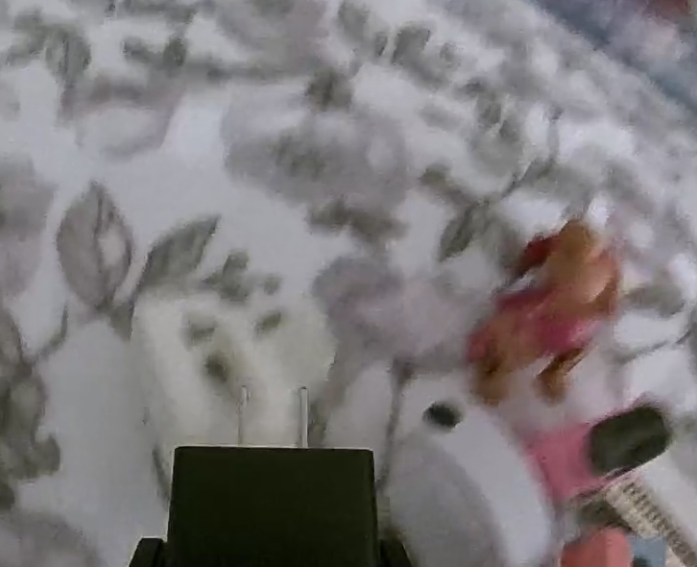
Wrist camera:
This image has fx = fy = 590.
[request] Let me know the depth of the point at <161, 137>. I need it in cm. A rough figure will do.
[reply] Approx. 22 centimetres
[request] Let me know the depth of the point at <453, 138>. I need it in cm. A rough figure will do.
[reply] Approx. 27 centimetres
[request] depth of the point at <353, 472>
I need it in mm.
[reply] Approx. 105 millimetres
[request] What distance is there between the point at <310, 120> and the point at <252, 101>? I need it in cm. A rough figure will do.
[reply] Approx. 3 centimetres
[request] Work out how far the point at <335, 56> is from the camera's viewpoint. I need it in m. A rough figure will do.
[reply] Approx. 0.28 metres
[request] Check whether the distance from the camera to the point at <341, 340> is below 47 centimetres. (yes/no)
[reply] Yes
